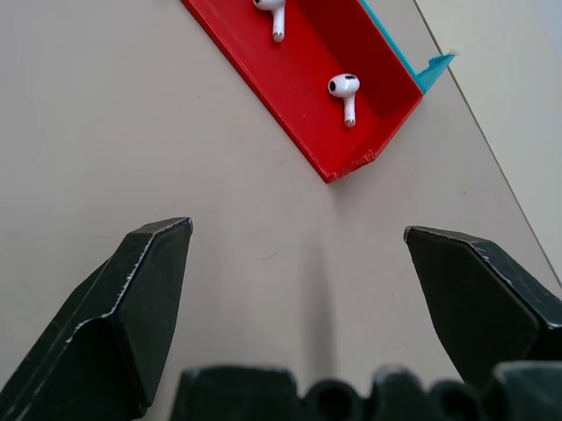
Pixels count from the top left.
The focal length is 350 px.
[request] What distance is point (474, 313) from the camera at, in cm? Format: JSON
[reply] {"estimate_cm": 7.0}
[request] What distance is point (397, 82) from the camera at, in cm? Format: JSON
[reply] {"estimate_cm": 19.6}
[request] What distance is point (474, 112) from the camera at, in cm? Format: JSON
[reply] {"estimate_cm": 29.8}
[request] What distance is point (315, 146) from the camera at, in cm? Format: JSON
[reply] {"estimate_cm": 18.2}
[request] What distance is point (262, 189) from the camera at, in cm? Format: JSON
[reply] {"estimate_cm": 16.3}
